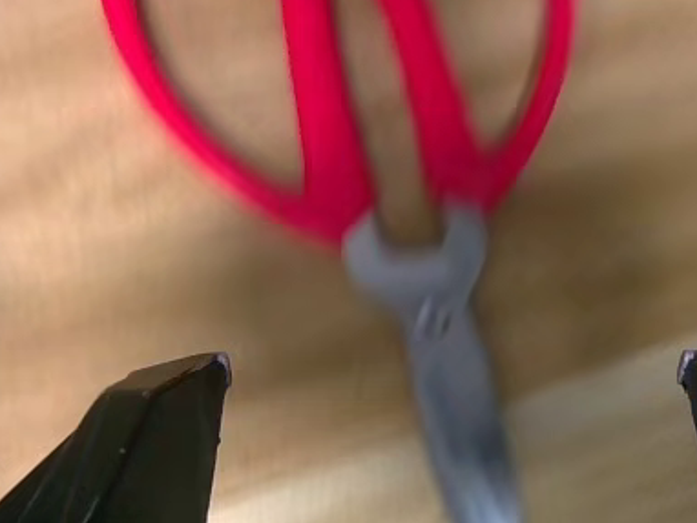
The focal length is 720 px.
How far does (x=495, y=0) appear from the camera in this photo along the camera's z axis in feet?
0.468

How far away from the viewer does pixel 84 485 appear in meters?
0.068

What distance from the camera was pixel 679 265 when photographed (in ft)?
0.447

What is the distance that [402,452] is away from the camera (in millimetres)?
132

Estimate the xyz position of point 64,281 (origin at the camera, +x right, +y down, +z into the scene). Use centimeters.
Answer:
(-5.1, 0.4, 13.4)

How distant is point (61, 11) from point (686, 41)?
121 mm

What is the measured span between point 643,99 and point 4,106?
12.1 centimetres

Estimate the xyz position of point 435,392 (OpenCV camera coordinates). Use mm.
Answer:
(16, 24, 130)

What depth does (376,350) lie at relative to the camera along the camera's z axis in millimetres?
134

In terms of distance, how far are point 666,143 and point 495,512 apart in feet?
0.261

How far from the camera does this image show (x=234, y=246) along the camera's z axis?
13.5 centimetres

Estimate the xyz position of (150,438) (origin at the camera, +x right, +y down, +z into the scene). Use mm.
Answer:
(-21, 19, 76)

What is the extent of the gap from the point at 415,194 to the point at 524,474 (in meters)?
0.057

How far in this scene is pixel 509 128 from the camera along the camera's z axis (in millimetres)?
140

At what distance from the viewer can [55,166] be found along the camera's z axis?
136mm

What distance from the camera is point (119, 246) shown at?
0.441 ft

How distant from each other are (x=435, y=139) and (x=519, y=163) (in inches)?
0.66

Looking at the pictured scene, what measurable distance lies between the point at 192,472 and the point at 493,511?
63mm
